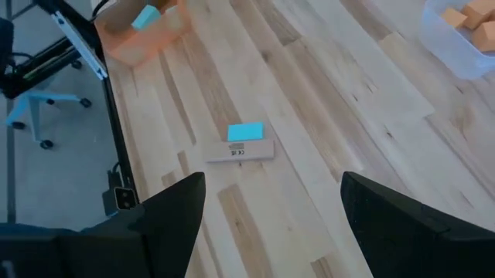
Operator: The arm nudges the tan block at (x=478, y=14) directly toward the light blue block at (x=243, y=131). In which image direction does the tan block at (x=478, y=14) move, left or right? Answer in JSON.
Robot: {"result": "left"}
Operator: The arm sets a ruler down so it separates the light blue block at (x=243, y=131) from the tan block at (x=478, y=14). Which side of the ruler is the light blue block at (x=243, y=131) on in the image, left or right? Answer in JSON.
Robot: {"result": "left"}
